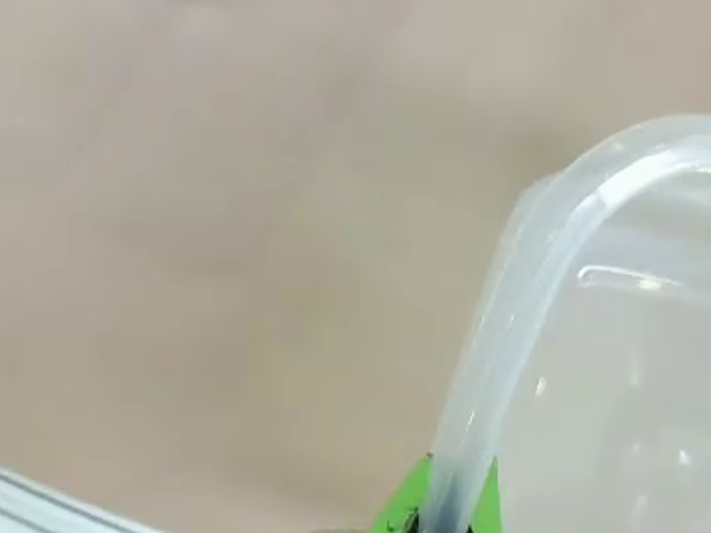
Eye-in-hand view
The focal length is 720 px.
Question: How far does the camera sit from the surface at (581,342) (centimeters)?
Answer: 21.2 cm

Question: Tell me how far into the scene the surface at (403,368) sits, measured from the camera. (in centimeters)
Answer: 37.3 cm

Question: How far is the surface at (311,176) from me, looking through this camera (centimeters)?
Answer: 35.4 cm

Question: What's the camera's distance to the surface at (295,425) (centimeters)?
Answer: 37.2 cm

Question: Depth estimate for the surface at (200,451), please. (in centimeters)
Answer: 36.9 cm

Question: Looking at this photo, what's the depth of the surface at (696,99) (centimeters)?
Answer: 36.7 cm

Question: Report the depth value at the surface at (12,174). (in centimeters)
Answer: 33.8 cm

